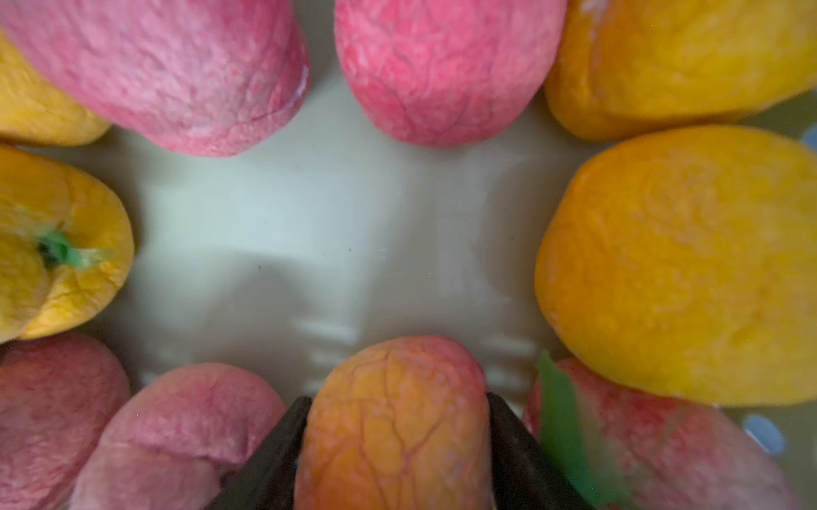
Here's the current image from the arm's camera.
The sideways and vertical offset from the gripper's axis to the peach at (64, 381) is 115 mm to the left and 6 mm up.
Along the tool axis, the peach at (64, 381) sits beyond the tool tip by 5 mm.
